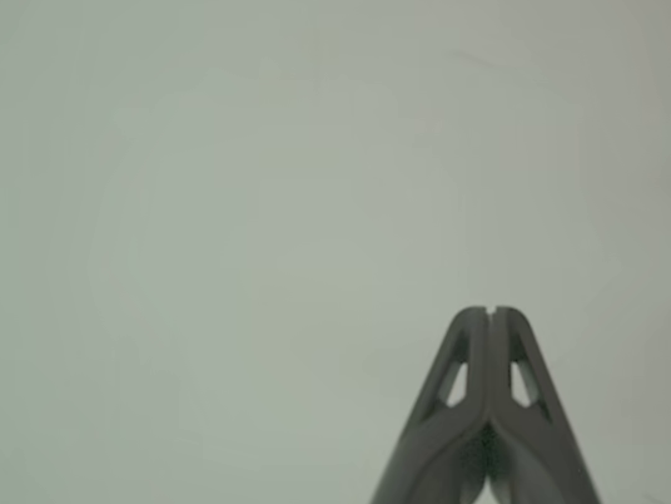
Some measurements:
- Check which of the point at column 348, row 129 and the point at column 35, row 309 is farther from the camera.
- the point at column 35, row 309
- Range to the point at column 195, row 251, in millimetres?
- approx. 637 millimetres
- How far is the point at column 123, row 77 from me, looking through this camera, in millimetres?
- approx. 572 millimetres
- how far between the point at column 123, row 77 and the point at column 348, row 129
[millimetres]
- approx. 185 millimetres
